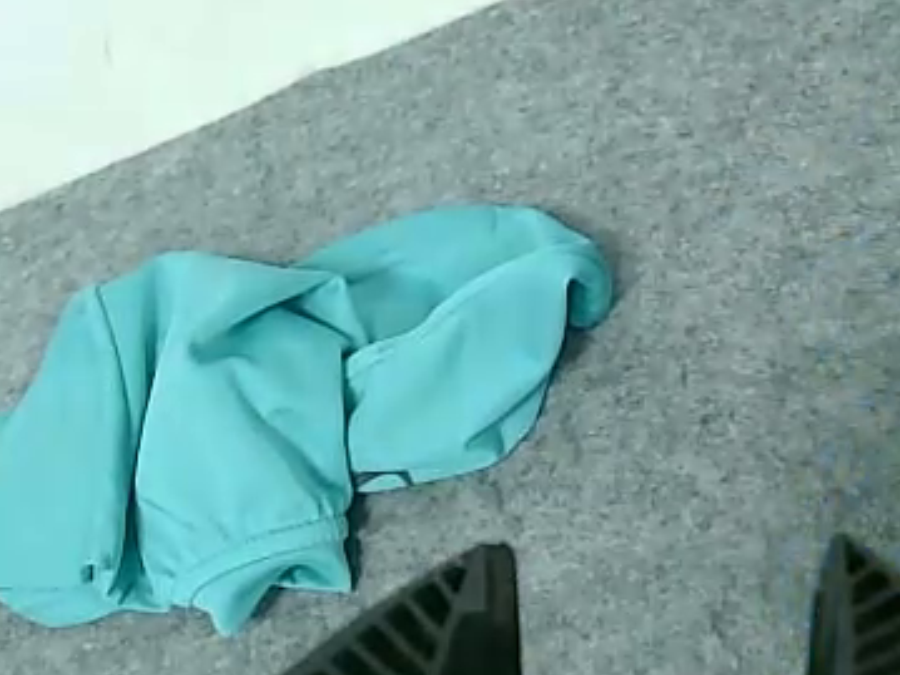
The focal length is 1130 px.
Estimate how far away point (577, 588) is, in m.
0.360
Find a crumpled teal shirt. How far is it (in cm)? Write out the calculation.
Pixel: (266, 412)
Opposite edges: (247, 262), (299, 587)
Size in the image = √((299 − 247)² + (587 − 262)²) = 329 px
True size ≈ 11.3 cm
Distance from the camera = focal length × true size / size in the image = 1130 × 11.3 / 329 = 38.8 cm
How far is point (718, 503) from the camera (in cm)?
36.0
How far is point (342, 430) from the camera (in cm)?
37.2
